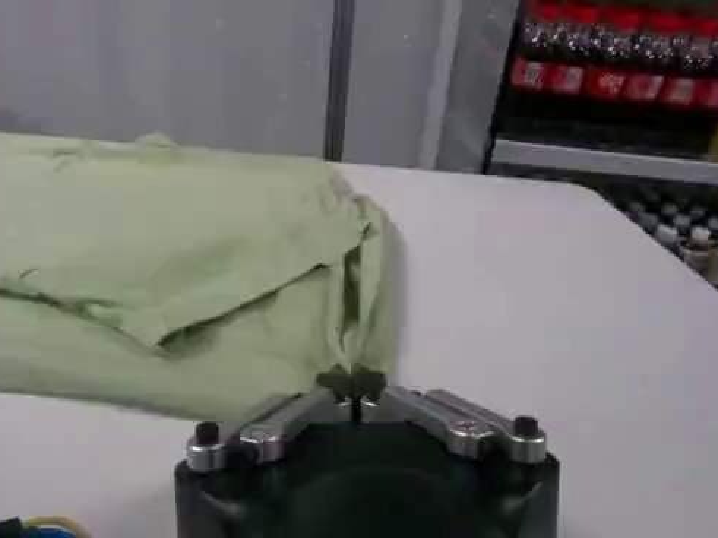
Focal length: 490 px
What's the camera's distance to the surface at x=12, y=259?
approx. 292mm

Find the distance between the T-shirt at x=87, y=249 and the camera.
approx. 313mm

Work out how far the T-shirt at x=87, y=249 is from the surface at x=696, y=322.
approx. 398mm

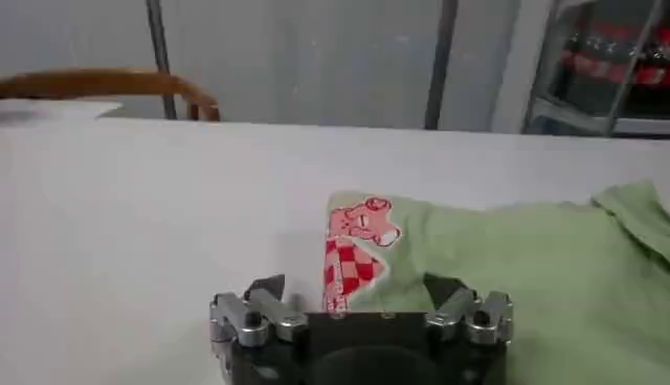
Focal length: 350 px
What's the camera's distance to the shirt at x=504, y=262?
approx. 277mm

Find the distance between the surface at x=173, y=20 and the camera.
approx. 1459mm

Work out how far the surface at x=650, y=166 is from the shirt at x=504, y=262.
approx. 395mm

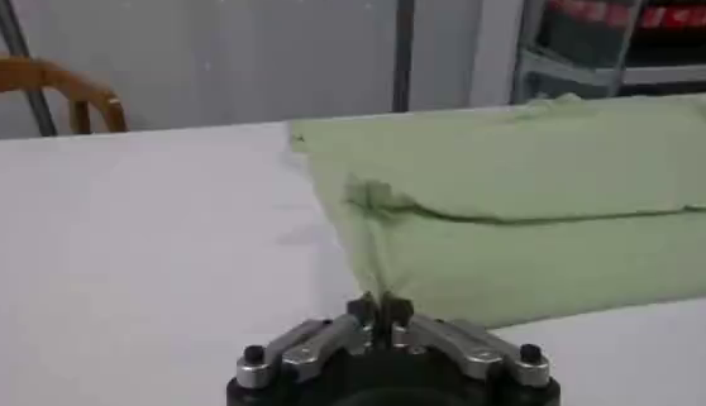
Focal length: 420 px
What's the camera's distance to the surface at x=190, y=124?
approx. 1521mm

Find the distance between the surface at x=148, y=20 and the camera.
approx. 1328mm

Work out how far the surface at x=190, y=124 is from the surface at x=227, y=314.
approx. 1445mm

